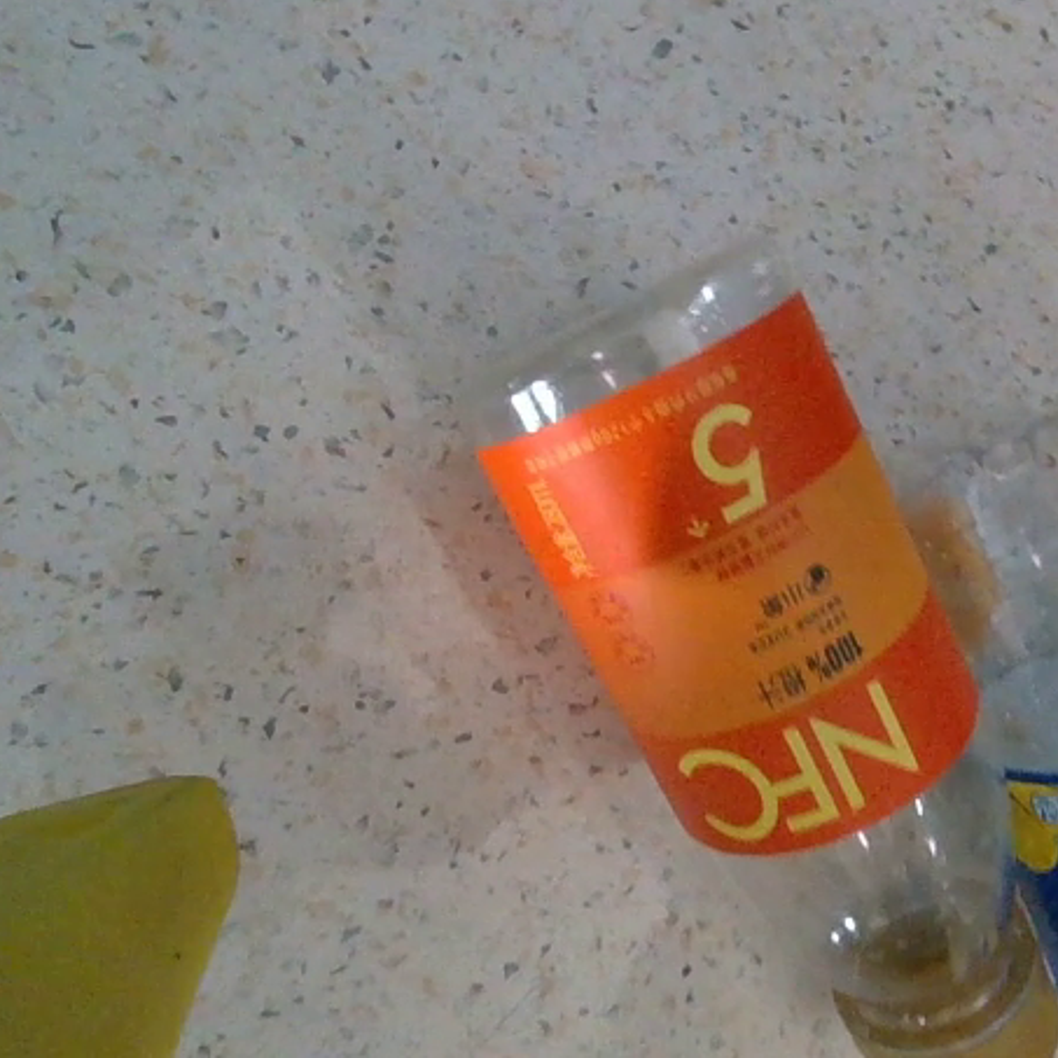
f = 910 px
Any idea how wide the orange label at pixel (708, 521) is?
5.2 cm.
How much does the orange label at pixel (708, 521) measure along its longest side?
7.4 cm.
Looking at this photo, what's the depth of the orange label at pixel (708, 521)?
12.5 cm.
